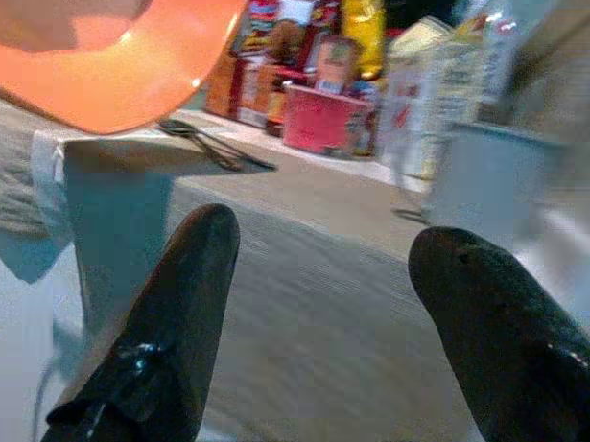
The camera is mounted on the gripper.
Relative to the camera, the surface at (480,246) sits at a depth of 0.081 meters.
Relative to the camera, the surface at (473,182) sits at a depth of 0.264 meters.
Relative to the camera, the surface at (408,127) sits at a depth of 0.545 meters.
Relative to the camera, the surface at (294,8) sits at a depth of 0.630 meters.
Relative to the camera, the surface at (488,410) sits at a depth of 0.072 meters.
